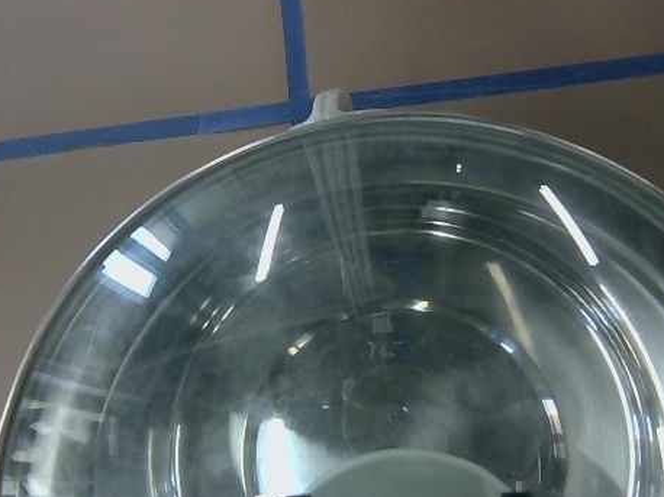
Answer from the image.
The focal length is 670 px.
Between point column 228, row 212 and point column 596, row 164, which is further from where the shot was taken?
=> Point column 228, row 212
Is point column 413, row 307 further away from the camera than point column 334, row 83? Answer yes or no.
=> No
is point column 94, row 419 nearer to camera compared to point column 350, row 35
Answer yes or no.
=> Yes
Give me the range from the camera to point column 235, row 303.
=> 256 millimetres
Measure the straight-line distance from point column 350, row 35 to point column 94, row 419.
=> 211 millimetres
Between point column 596, row 164 and point column 228, row 212, what's the distance?
=> 116 millimetres
I need the actual distance from point column 413, row 307 to point column 334, row 83, not the on-screen one.
=> 121 millimetres
